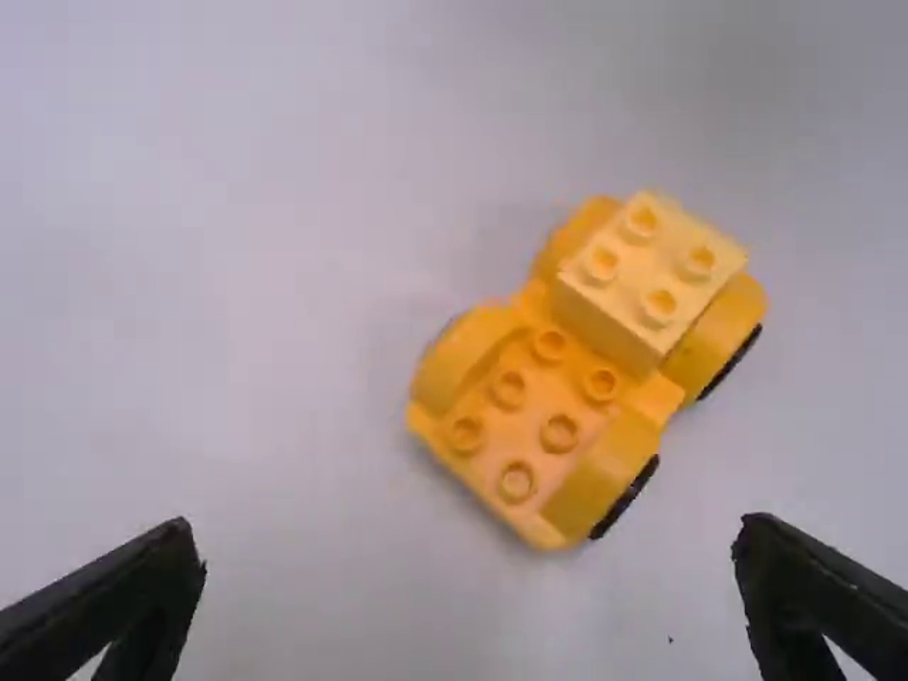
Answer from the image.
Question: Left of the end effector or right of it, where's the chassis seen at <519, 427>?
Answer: Right.

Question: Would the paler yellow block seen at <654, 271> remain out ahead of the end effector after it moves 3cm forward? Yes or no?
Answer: Yes.

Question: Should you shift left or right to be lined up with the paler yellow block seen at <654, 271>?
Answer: Right.

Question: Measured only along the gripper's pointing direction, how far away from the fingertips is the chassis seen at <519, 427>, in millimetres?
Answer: Approximately 45mm.

